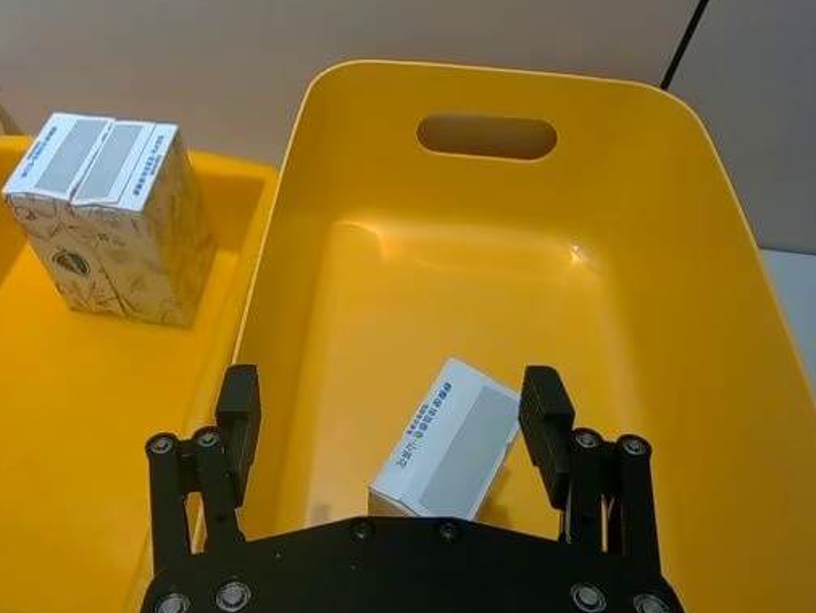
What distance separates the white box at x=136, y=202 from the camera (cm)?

28.8

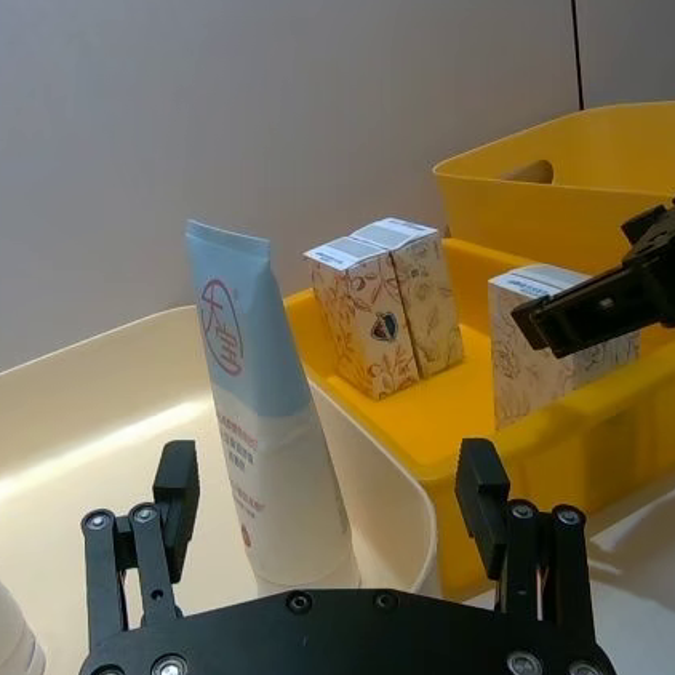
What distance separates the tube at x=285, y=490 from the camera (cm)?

24.2

